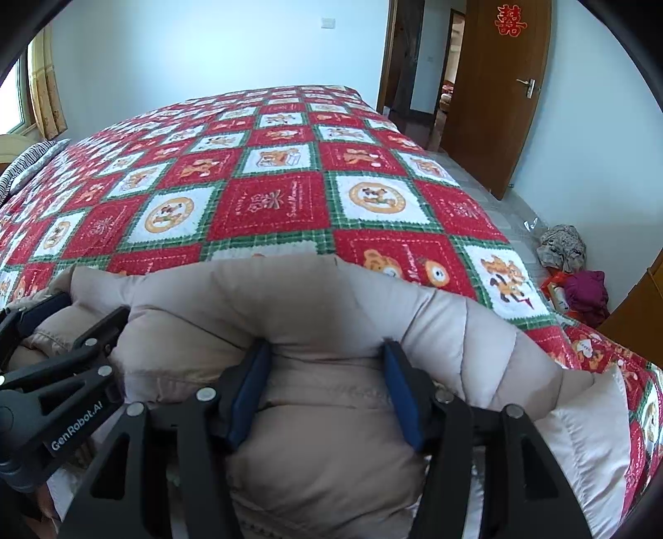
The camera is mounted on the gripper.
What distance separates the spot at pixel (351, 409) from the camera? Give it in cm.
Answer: Around 9.3 centimetres
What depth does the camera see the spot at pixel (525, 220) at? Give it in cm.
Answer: Around 127.3 centimetres
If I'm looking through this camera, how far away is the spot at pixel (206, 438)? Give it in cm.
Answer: Around 5.4 centimetres
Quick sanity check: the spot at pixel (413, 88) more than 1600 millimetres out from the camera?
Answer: Yes
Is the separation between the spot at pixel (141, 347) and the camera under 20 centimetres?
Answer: Yes
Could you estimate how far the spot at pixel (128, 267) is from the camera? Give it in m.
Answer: Around 0.153 metres
